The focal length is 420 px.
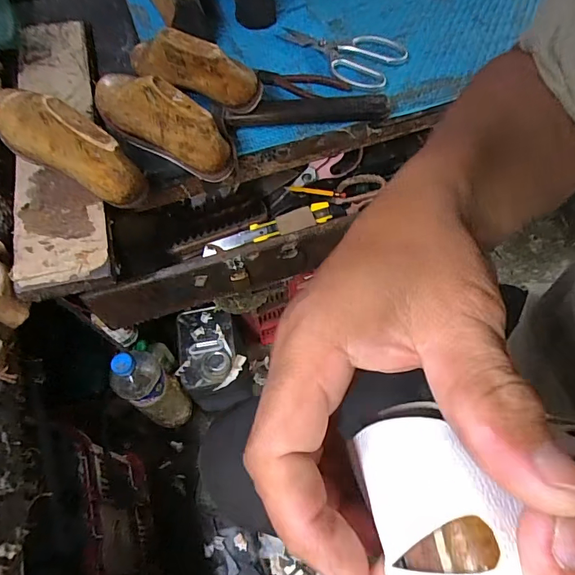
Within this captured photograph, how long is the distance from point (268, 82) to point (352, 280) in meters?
0.55

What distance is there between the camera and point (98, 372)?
26.28 inches

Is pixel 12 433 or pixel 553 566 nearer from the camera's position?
pixel 553 566

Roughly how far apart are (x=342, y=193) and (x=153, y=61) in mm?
317

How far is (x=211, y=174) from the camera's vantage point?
0.52 metres

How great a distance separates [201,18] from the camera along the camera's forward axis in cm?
63.9

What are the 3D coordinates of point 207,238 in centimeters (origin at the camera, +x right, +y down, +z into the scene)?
(-12.1, -7.3, 63.2)

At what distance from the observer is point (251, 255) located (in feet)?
1.82

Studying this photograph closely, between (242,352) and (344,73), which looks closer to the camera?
(344,73)

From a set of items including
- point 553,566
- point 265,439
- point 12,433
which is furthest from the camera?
point 12,433

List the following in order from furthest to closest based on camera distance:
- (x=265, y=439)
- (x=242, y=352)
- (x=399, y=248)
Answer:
(x=242, y=352) > (x=399, y=248) > (x=265, y=439)

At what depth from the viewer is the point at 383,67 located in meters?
0.63

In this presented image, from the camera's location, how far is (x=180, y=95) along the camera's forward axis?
48.2 centimetres

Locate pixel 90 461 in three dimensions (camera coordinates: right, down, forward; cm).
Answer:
(-30.2, 26.8, 63.5)

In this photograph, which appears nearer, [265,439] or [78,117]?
[265,439]

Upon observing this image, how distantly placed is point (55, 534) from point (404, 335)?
60.8 cm

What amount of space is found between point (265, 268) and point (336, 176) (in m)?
0.23

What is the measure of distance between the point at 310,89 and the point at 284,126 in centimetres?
8.9

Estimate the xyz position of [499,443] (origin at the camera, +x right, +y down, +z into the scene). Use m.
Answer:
(0.056, 0.041, 0.111)

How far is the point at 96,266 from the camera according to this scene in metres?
0.44

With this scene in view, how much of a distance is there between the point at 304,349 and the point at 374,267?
38 mm

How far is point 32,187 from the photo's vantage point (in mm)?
491

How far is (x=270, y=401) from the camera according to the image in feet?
0.46
